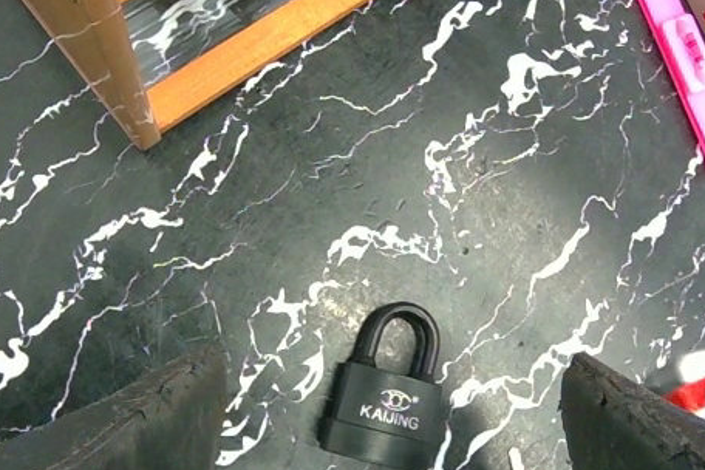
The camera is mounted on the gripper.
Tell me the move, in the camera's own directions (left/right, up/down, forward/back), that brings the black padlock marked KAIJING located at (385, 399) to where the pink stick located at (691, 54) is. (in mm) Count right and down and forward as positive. (194, -207, 82)
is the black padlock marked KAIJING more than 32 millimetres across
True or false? True.
